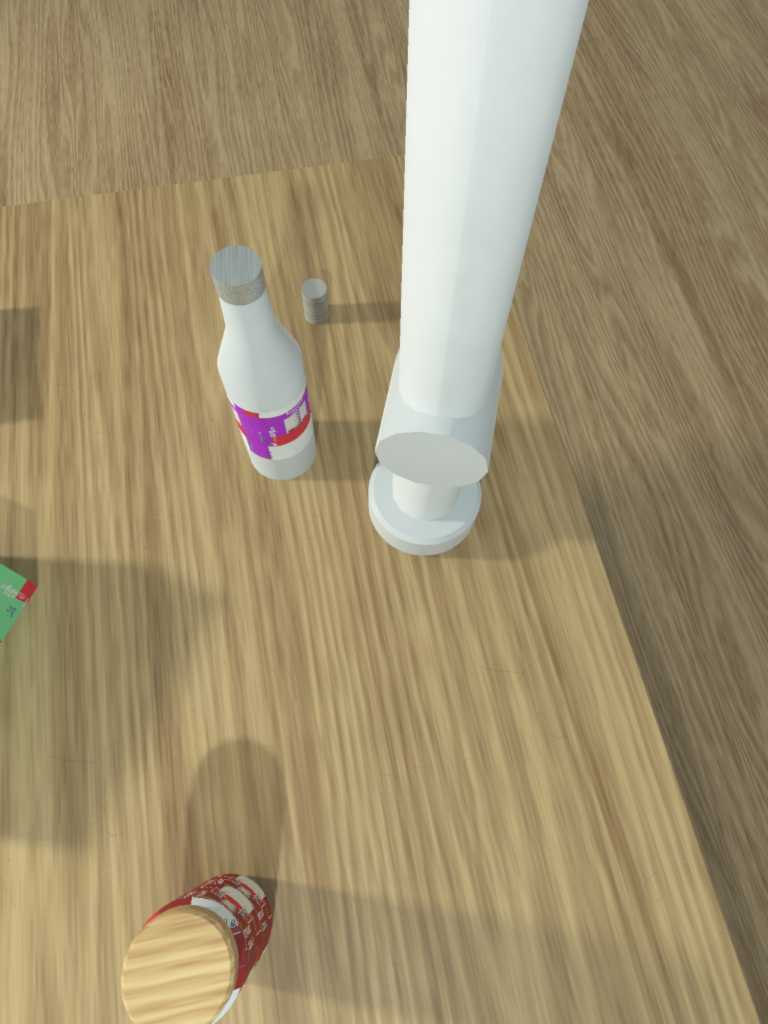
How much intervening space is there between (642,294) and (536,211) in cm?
39.6

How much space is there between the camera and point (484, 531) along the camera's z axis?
575 millimetres

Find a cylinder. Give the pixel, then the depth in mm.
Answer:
[315, 301], 622 mm

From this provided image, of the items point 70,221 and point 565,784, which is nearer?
point 565,784

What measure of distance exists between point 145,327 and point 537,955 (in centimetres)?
62.0

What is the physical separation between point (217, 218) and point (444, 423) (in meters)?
0.458

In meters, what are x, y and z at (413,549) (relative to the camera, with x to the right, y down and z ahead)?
(0.024, 0.031, 0.549)

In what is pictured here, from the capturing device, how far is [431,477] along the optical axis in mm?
438

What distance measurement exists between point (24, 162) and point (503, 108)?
2243mm

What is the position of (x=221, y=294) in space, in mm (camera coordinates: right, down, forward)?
(-96, -128, 393)

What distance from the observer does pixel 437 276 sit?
0.287 meters

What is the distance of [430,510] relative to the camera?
520mm

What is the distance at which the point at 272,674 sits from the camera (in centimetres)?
52.5

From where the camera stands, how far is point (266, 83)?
2.103 metres

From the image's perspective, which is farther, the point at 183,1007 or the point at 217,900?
the point at 217,900

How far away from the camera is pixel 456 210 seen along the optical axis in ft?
0.824

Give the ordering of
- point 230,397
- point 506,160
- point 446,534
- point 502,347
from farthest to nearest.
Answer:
point 502,347
point 446,534
point 230,397
point 506,160

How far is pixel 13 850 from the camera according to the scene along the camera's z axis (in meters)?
0.475
